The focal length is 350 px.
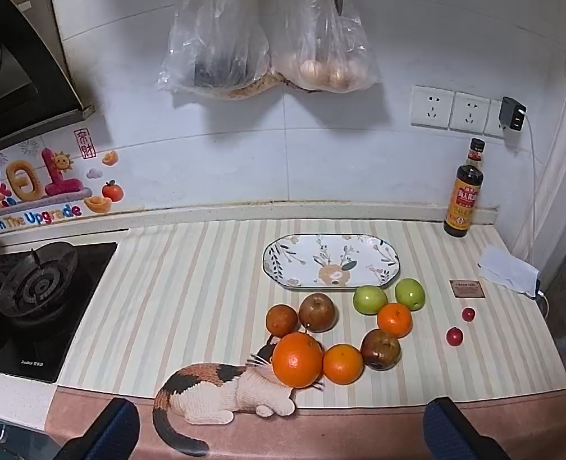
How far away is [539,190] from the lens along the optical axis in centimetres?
63.7

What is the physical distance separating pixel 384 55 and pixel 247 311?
1.845 ft

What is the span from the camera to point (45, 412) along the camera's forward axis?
45.3cm

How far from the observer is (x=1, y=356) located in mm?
543

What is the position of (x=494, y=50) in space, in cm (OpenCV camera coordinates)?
(42.4, -39.7, 54.4)

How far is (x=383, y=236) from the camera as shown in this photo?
777 mm

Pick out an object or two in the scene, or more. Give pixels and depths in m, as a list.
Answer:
- gas hob [19, 300]: 0.647 m
- small card [468, 287]: 0.642 m
- empty oval patterned plate [332, 269]: 0.690 m
- folded white cloth [506, 268]: 0.657 m
- sauce bottle [464, 193]: 0.700 m

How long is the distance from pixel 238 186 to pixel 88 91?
0.423 m

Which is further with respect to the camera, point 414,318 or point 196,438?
point 414,318

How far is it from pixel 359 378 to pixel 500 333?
30.6 cm

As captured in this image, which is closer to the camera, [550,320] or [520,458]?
[520,458]

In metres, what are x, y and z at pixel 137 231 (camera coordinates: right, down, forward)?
(-0.376, -0.007, 0.846)

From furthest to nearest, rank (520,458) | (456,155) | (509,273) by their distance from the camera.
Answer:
(456,155)
(509,273)
(520,458)

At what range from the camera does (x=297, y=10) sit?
47.7cm

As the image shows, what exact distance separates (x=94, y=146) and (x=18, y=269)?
0.376 meters

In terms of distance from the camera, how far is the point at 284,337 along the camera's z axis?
0.501m

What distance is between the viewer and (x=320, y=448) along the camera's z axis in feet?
1.357

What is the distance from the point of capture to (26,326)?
0.608 meters
